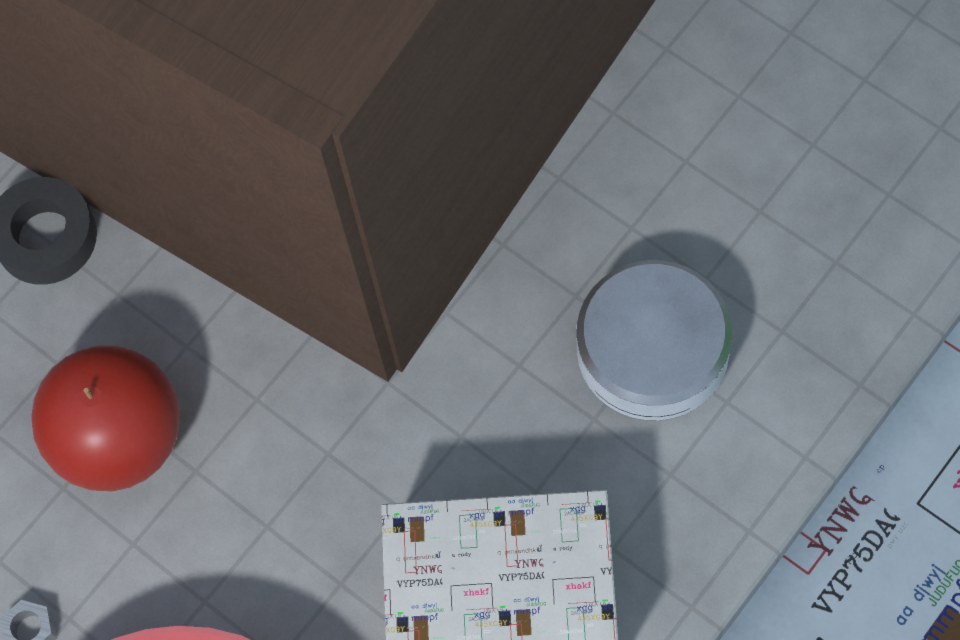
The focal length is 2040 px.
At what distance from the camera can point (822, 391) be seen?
1.13m

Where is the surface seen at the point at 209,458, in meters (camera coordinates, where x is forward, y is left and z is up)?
(1.139, 0.151, -0.077)

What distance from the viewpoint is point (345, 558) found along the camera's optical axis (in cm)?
111.5

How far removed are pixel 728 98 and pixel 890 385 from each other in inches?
7.78

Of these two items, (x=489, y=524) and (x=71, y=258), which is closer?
(x=489, y=524)

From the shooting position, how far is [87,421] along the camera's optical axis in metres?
1.07

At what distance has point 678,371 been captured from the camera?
1.11 m

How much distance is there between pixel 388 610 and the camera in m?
1.04

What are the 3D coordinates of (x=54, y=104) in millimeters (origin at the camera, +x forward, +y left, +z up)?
(1053, 219, 111)

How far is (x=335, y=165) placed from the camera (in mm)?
895

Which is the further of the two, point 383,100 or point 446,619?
point 446,619

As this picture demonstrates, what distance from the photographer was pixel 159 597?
3.650 ft

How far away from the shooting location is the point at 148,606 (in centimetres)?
111.1

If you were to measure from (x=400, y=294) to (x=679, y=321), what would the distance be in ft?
0.52

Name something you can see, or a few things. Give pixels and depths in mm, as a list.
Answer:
- nut (25, 612): 1104 mm

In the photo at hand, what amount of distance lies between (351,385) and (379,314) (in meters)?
0.09

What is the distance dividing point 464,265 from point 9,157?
0.935 ft

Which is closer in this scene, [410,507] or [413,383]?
[410,507]
